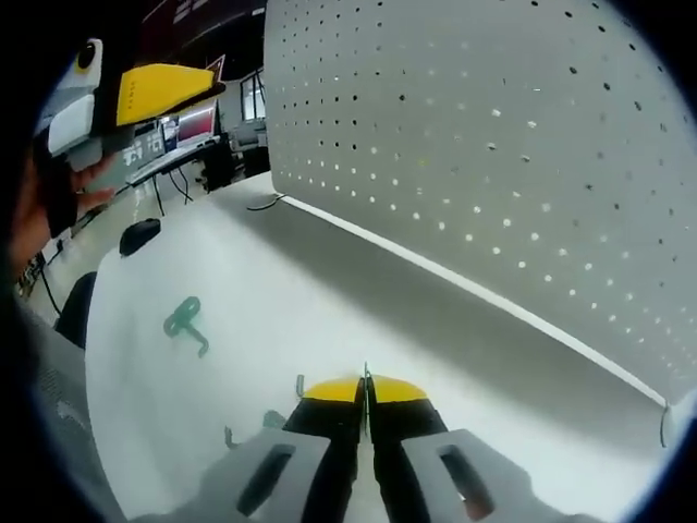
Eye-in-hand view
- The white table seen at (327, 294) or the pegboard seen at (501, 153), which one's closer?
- the pegboard
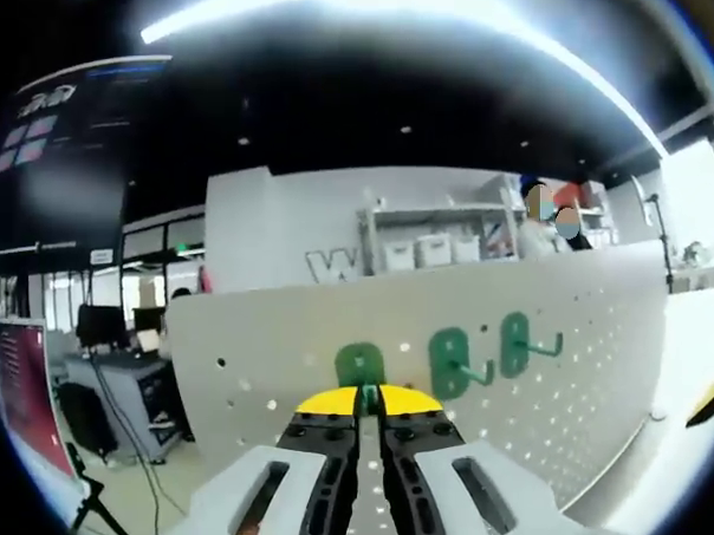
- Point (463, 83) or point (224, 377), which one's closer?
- point (224, 377)
